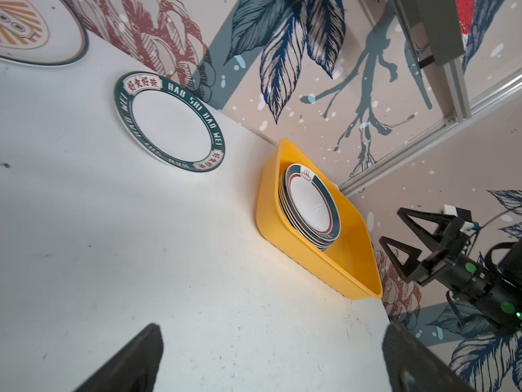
Counting pixel columns from the left edge, does the plate near x=168, y=121 come after the middle column?
Answer:
no
If the plate near x=168, y=121 must leave the photo by the nearest side, which way does it travel, left or right?
Answer:
left
